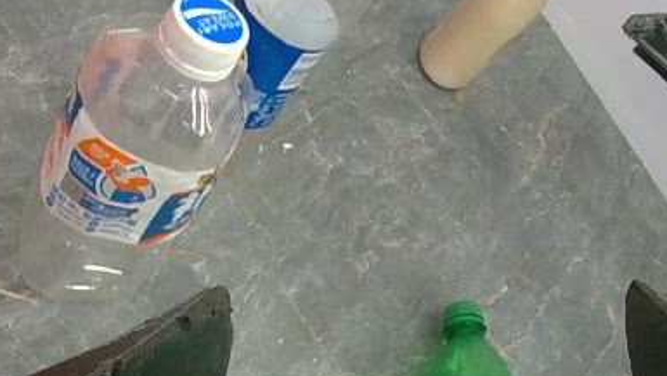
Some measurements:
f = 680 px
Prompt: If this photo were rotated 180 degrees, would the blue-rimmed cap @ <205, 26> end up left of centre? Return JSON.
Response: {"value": "no"}

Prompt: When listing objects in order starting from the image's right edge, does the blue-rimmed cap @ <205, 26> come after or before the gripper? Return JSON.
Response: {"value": "after"}

